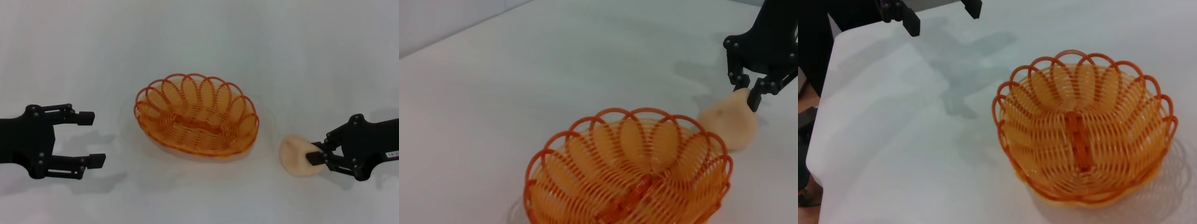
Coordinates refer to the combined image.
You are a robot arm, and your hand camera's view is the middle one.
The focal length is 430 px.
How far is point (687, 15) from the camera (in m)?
0.807
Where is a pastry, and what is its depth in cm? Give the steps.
Position in the image: (728, 121)
Edges: (720, 100), (747, 144)
Span in pixels = √((747 − 720)² + (144 − 100)²) = 52 px
Real span ≈ 5.1 cm
Depth = focal length × real span ÷ span in pixels = 430 × 5.1 ÷ 52 = 42.2 cm
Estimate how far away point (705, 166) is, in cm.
38.5
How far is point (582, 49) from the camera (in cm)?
61.2
